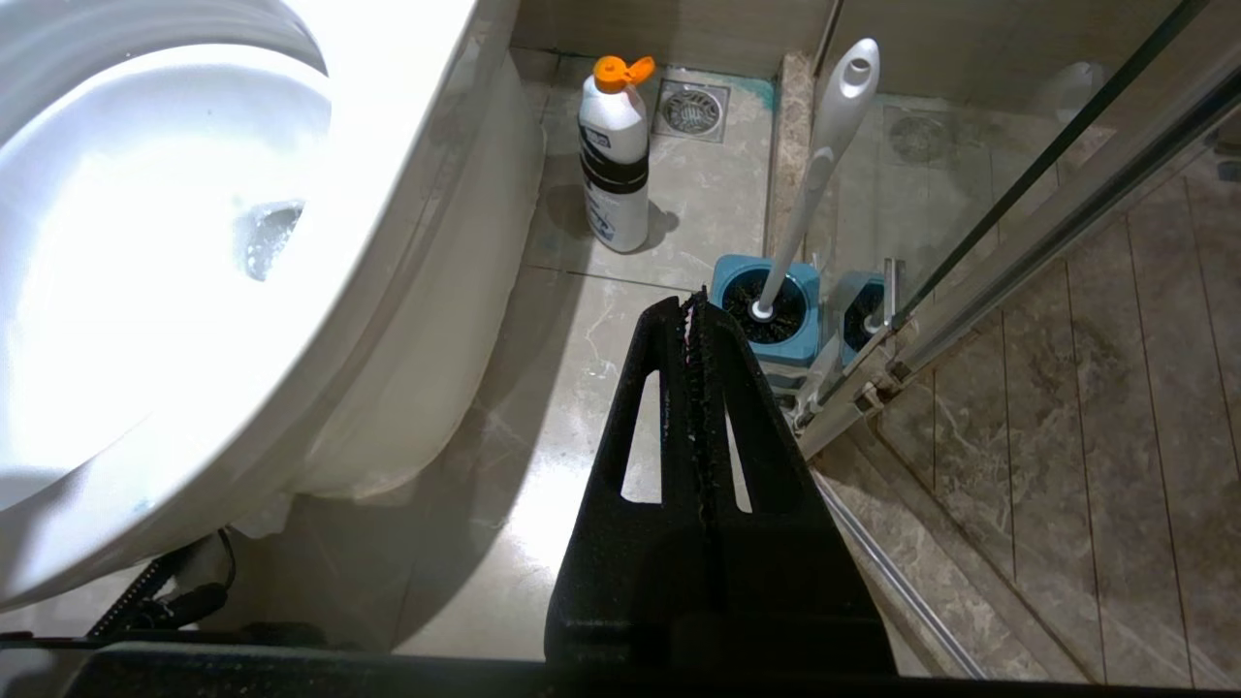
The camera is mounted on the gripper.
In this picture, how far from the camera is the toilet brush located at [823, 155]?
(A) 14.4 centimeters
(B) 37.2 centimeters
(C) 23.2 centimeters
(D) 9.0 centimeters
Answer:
B
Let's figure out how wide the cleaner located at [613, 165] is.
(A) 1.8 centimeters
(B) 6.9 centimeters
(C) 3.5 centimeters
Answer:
B
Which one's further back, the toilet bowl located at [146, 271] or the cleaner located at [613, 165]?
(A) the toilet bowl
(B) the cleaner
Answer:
B
